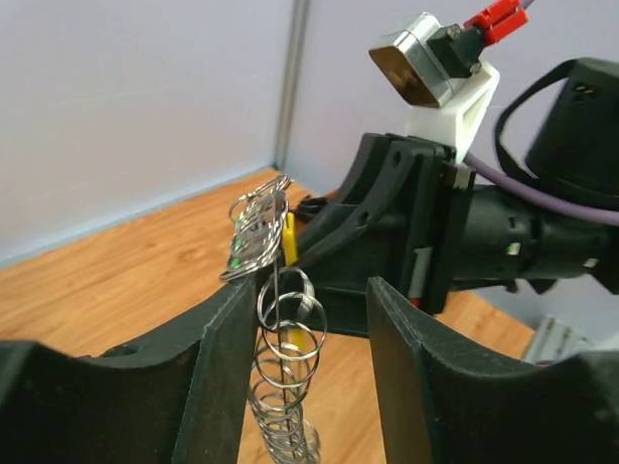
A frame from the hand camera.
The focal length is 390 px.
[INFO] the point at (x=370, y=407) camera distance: 552 millimetres.
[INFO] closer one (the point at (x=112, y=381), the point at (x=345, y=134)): The point at (x=112, y=381).
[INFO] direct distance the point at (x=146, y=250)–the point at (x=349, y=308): 609 millimetres.
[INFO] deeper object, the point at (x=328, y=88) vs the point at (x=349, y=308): The point at (x=328, y=88).
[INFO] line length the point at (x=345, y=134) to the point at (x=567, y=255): 742 millimetres.
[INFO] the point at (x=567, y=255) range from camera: 217 millimetres.
